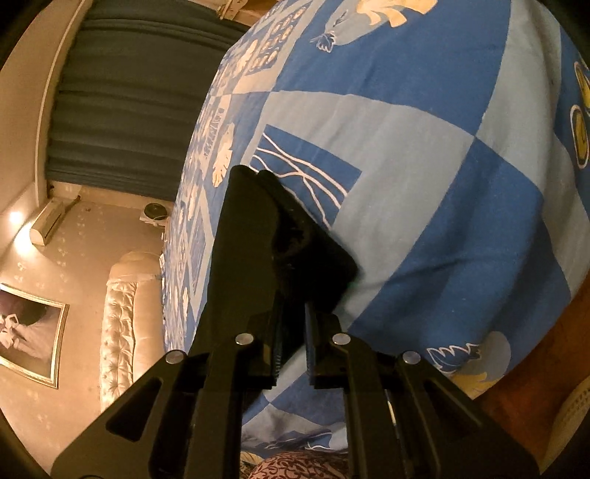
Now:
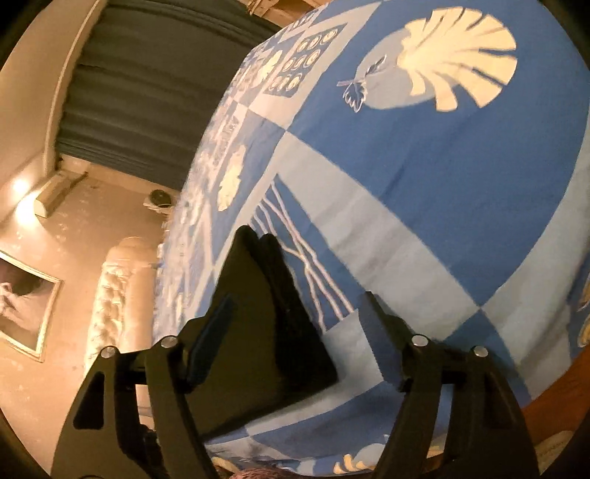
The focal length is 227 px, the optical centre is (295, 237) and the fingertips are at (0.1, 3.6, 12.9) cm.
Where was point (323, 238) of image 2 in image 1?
[315, 145]
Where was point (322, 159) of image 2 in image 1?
[305, 94]
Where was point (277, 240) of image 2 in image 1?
[274, 174]
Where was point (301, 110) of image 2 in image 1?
[282, 71]
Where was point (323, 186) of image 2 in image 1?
[309, 111]
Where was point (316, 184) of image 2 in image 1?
[303, 112]
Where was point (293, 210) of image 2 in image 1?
[285, 141]
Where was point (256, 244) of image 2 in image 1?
[255, 177]
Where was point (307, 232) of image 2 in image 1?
[300, 150]
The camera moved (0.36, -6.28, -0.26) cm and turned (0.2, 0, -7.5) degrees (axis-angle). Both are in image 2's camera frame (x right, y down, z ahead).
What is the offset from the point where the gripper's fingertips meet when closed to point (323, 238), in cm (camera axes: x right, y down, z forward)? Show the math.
Match in image 1: (315, 145)
Lens distortion: small
Corrected for the turn = (315, 145) rotated by (-0.2, 0, 7.5) degrees = (327, 149)
Disparity in y = 149 - 238 = -89 px
Pixels from centre = 149 - 237 = -88 px
Depth = (focal length * move down - pixels from centre * move ahead) / disparity = (227 * (-6.28) - (-88) * (-0.26)) / (-89) = (-1425.56 - 22.88) / (-89) = -1448.44 / (-89) = 16.3 cm
Right of the camera = (x - centre x) * depth / focal length = (323 - 295) * 16.3 / 227 = 2.0 cm
Down from the camera = (y - centre y) * depth / focal length = (238 - 237) * 16.3 / 227 = 0.1 cm
From the fingertips = (right, down, depth) - fingertips = (2.0, 0.1, 16.3) - (0.1, 3.6, 12.9) = (1.9, -3.5, 3.4) cm
If I closed now, would that point be between the fingertips? no
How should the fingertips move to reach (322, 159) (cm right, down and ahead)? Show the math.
Match in image 1: (305, 94)
Lens distortion: too large to triangulate
Depth by eye ~ 17.9 cm
Right of the camera ~ 2.2 cm
Down from the camera ~ -6.4 cm
From the fingertips = (right, down, depth) - fingertips = (2.2, -6.4, 17.9) - (0.1, 3.6, 12.9) = (2.1, -10.0, 5.0) cm
If I closed now, would that point be between the fingertips? no
